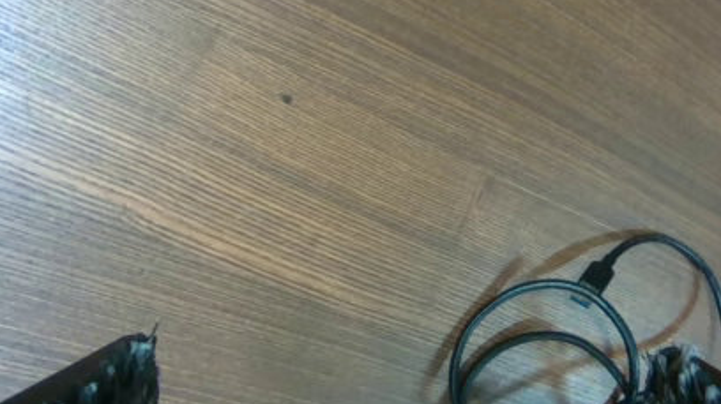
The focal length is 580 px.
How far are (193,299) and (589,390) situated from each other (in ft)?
0.812

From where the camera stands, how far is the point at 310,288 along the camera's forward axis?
30.3 cm

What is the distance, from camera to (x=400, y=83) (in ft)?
1.012

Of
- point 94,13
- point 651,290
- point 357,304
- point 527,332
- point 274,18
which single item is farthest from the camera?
point 651,290

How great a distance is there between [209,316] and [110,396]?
0.208 metres

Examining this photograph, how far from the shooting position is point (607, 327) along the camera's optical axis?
0.360 meters

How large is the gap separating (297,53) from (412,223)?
0.109m

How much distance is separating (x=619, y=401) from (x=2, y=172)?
36.6 cm

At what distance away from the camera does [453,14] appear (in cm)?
31.4

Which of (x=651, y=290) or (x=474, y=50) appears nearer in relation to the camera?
(x=474, y=50)

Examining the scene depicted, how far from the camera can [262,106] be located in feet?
0.948

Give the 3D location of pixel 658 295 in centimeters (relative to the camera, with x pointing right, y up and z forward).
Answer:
(20.0, -6.3, 37.0)

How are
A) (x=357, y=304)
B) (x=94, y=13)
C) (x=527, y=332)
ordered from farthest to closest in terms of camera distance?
(x=527, y=332) > (x=357, y=304) > (x=94, y=13)

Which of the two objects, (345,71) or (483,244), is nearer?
(345,71)

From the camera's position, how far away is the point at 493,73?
1.063ft

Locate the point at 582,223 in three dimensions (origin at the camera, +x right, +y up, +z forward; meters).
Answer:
(0.139, -0.013, 0.348)

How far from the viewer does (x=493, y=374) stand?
337 mm

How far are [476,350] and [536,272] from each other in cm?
5.9

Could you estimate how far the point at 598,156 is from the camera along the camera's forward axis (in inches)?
13.73

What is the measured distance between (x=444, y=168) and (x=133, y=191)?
0.159m

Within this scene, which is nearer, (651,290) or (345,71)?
(345,71)

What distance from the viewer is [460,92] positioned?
31.9 centimetres

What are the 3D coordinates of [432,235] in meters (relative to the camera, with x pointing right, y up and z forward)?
(0.041, -0.018, 0.320)
